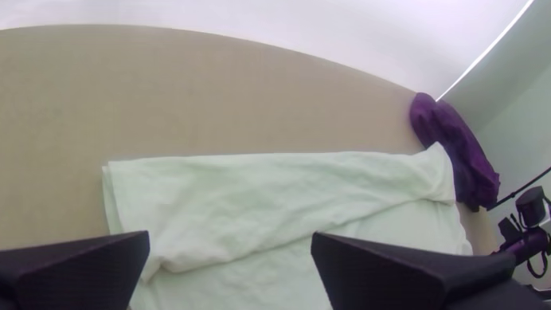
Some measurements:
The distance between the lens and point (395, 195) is 43.0 centimeters.
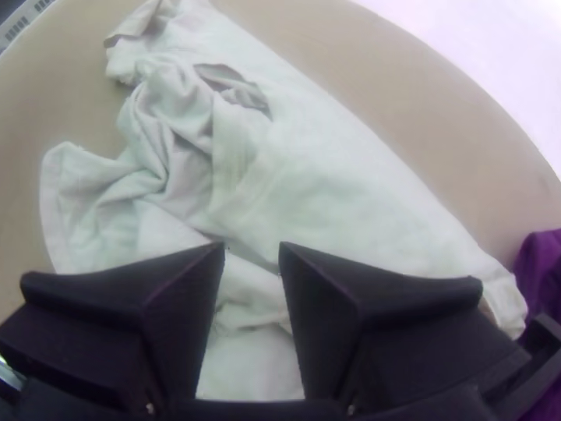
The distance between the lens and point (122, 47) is 22.3 centimeters.
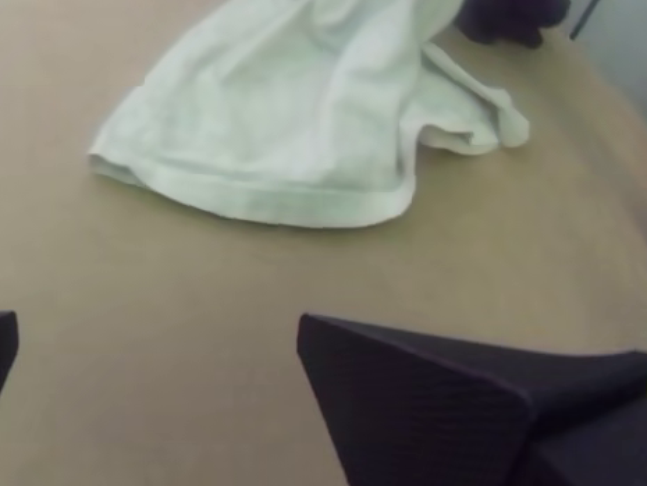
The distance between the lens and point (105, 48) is 29.8 centimeters.
